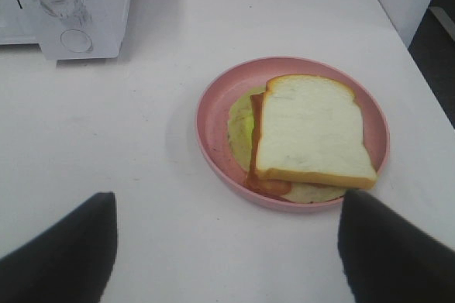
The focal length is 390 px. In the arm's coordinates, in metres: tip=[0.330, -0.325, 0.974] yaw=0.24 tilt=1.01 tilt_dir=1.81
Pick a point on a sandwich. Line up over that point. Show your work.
Sandwich: at (310, 129)
Where the gripper would land: below the image
Offset right in the image ≈ 0.090 m
Offset up in the image ≈ 0.174 m
Image right, in the arm's axes = (cos(yaw), sin(yaw)) = (cos(0.24), sin(0.24)) = (0.971, 0.238)
Image up, in the arm's axes = (-sin(yaw), cos(yaw)) = (-0.238, 0.971)
Move = offset right × image right + offset up × image up = 0.090 × (0.971, 0.238) + 0.174 × (-0.238, 0.971) = (0.046, 0.190) m
Target = tip + move = (0.330, -0.325) + (0.046, 0.190) = (0.376, -0.135) m
Distance to move = √(0.046² + 0.190²) = 0.195 m
Lined up before moving (within 0.02 m)? 0.195 ≥ 0.02, so no
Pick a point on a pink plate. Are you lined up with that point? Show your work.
Pink plate: at (214, 113)
Where the gripper would land: below the image
Offset right in the image ≈ -0.006 m
Offset up in the image ≈ 0.229 m
Image right, in the arm's axes = (cos(yaw), sin(yaw)) = (cos(0.24), sin(0.24)) = (0.971, 0.238)
Image up, in the arm's axes = (-sin(yaw), cos(yaw)) = (-0.238, 0.971)
Move = offset right × image right + offset up × image up = -0.006 × (0.971, 0.238) + 0.229 × (-0.238, 0.971) = (-0.060, 0.221) m
Target = tip + move = (0.330, -0.325) + (-0.060, 0.221) = (0.270, -0.104) m
Distance to move = √((-0.060)² + 0.221²) = 0.229 m
Lined up (within 0.02 m)? 0.229 ≥ 0.02, so no
